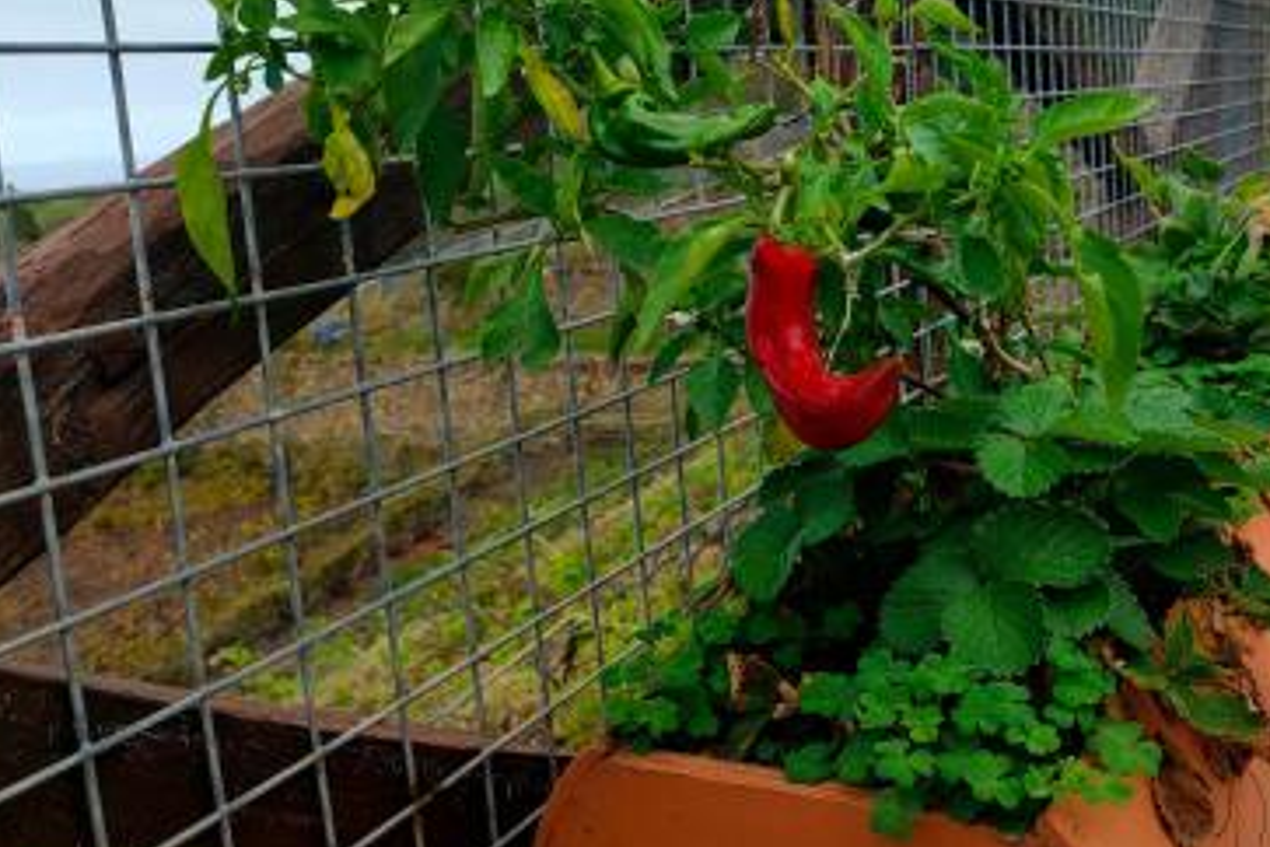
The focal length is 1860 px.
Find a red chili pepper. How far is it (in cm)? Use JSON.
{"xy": [802, 355], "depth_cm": 97.2}
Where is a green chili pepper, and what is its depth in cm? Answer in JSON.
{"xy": [669, 131], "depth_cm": 102.5}
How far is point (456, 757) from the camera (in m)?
1.193
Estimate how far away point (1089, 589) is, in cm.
108.4
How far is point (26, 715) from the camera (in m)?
1.017
